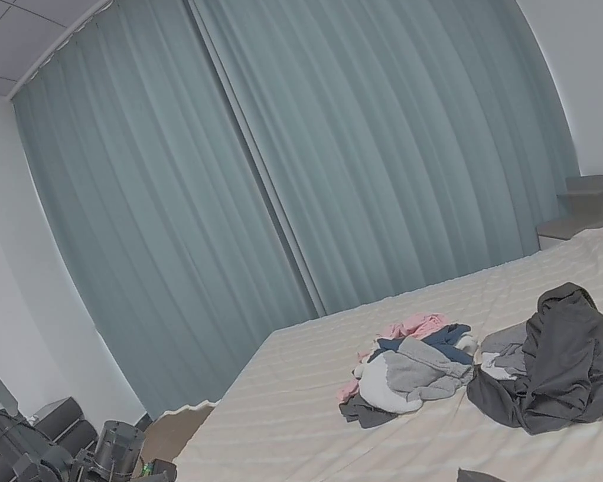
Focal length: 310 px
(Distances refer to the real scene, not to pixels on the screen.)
Q1. Calculate the distance from the spot at <365, 171> to the spot at <534, 286>. Answer in a sentence.
A1. Going straight from the spot at <365, 171> to the spot at <534, 286> covers 1.00 m.

Q2. Which one is closer up, the spot at <528, 348> or the spot at <149, 427>? Answer in a sentence.
A2. Of the two, the spot at <528, 348> and the spot at <149, 427>, the one nearest the camera is the spot at <528, 348>.

Q3. Tell me how far into the scene the spot at <365, 171> sits, measured from the camera. Answer in a sentence.
A3. From the viewpoint of this photo, the spot at <365, 171> is 1.63 m away.

